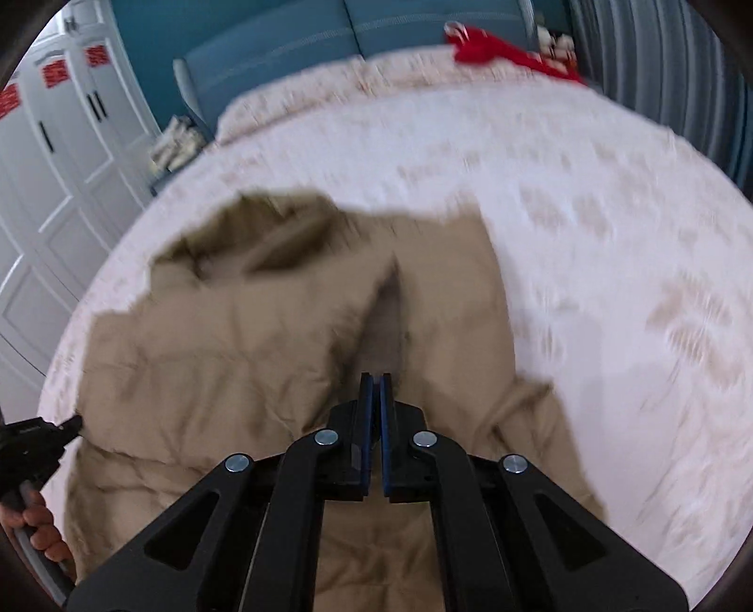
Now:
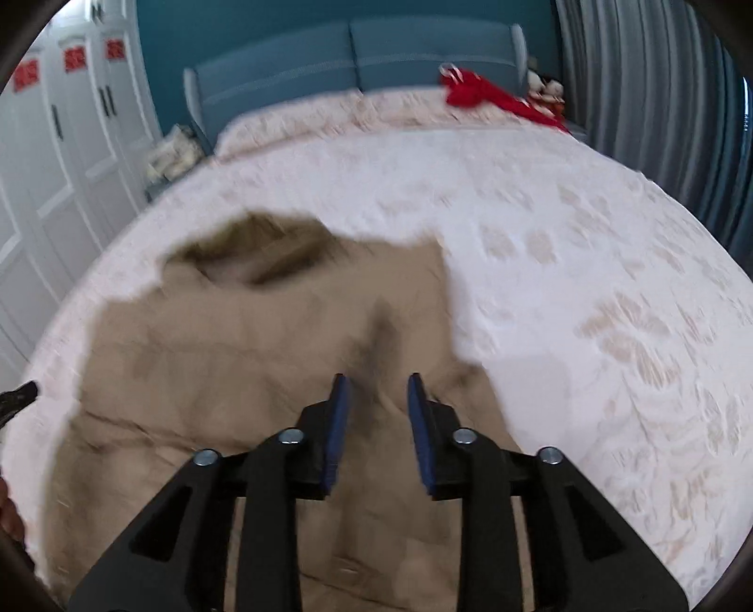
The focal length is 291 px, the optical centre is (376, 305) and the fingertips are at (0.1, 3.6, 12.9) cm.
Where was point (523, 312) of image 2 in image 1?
[586, 299]
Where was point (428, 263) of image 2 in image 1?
[471, 243]
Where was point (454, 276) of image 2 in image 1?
[502, 255]
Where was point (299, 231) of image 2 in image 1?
[301, 211]
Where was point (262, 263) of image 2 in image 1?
[261, 252]
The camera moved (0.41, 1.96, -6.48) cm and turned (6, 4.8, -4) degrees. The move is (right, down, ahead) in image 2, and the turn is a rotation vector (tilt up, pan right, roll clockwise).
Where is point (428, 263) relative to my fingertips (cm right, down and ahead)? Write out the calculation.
Match in image 1: (471, 243)
Lens distortion: too large to triangulate
Estimated depth ≈ 26.0 cm
Right of the camera = (x − centre x) × depth / focal length = (428 − 376) × 26.0 / 291 = 4.6 cm
Down from the camera = (y − centre y) × depth / focal length = (263 − 305) × 26.0 / 291 = -3.8 cm
Offset = (right, down, depth) − fingertips = (4.6, -3.8, 26.0) − (0.1, 3.6, 12.9) = (4.5, -7.4, 13.1) cm
Is that point where the fingertips would close? no
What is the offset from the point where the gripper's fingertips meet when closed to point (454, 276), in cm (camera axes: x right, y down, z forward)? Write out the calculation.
Match in image 1: (502, 255)
Lens distortion: too large to triangulate
Estimated depth ≈ 31.1 cm
Right of the camera ≈ 8.6 cm
Down from the camera ≈ -3.2 cm
Offset = (right, down, depth) − fingertips = (8.6, -3.2, 31.1) − (0.1, 3.6, 12.9) = (8.5, -6.8, 18.2) cm
Is that point where the fingertips would close? no
